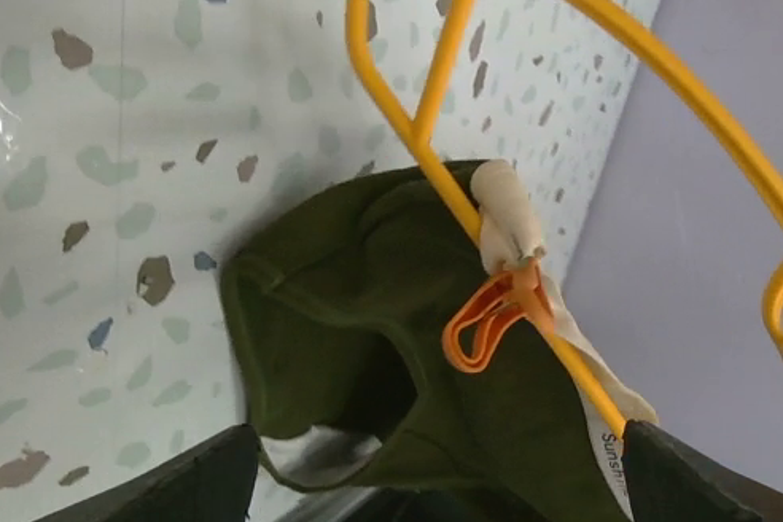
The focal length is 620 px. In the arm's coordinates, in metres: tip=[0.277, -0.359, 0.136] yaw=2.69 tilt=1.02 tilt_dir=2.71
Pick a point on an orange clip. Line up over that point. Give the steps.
Orange clip: at (513, 296)
Spot straight below the gripper: (103, 247)
Offset right in the picture: about 0.054 m
Offset up in the picture: about -0.007 m
Picture right, in the arm's axes = (cos(yaw), sin(yaw)) = (cos(2.69), sin(2.69)) = (-0.900, 0.436)
Picture up, in the arm's axes = (-sin(yaw), cos(yaw)) = (-0.436, -0.900)
Move = offset right * picture right + offset up * picture up = 0.054 * (-0.900, 0.436) + (-0.007) * (-0.436, -0.900) = (-0.046, 0.030) m
Goal = tip + move = (0.277, -0.359) + (-0.046, 0.030) = (0.231, -0.329) m
Distance to move = sqrt((-0.046)^2 + 0.030^2) = 0.055 m
Lined up before moving (within 0.02 m)? 0.055 >= 0.02, so no
